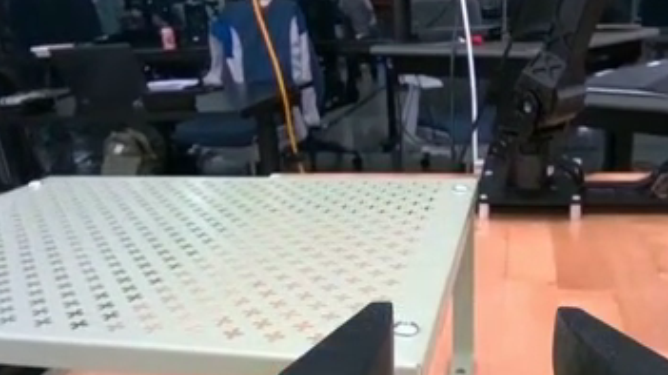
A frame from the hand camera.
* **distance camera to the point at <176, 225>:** 330 millimeters.
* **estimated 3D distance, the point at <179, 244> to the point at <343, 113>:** 2709 millimeters.
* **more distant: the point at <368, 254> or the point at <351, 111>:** The point at <351, 111>.
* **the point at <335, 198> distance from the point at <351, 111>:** 2673 millimeters.
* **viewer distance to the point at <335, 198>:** 350 millimeters.
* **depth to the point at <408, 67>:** 1282 millimeters.
